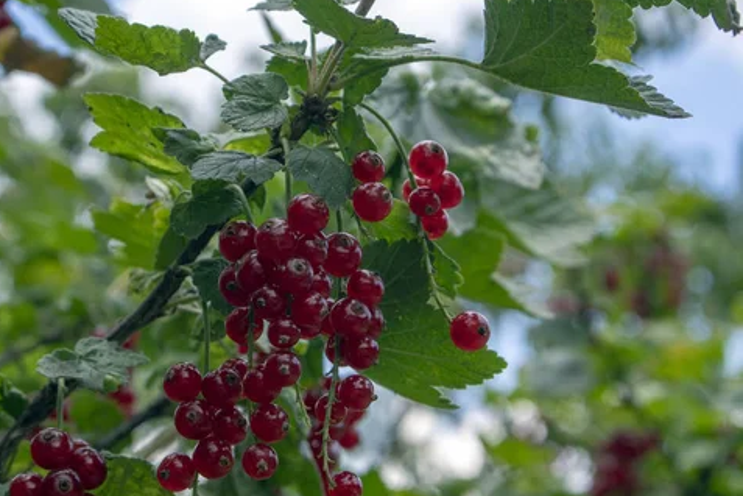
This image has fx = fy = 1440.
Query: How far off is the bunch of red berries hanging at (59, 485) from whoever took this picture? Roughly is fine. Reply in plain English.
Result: Roughly 34cm from the viewpoint.
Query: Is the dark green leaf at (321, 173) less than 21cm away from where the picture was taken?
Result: No.
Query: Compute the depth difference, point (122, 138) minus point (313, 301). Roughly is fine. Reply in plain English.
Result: 5cm behind.
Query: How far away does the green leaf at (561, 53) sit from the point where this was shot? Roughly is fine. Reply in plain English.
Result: About 35cm from the camera.
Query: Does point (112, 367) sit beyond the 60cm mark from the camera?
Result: No.
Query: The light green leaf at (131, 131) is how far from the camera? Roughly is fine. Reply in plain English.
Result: Around 38cm.
